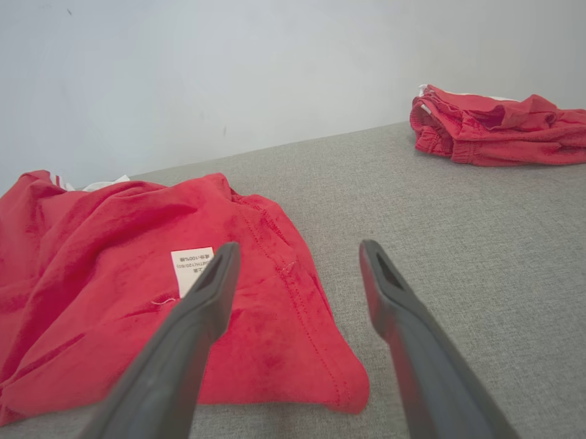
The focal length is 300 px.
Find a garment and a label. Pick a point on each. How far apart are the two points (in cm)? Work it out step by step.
Garment: pixel (488, 132), depth ≈ 26.9 cm
Label: pixel (191, 260), depth ≈ 19.1 cm
Offset across the image ≈ 26.3 cm
Depth offset = 26.9 − 19.1 = 7.8 cm
Distance = √(offset across the image² + depth offset²) = √(26.3² + 7.8²) = 27.4 cm
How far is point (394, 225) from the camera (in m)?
0.23
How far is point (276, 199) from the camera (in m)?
0.29
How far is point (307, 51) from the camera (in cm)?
53.1
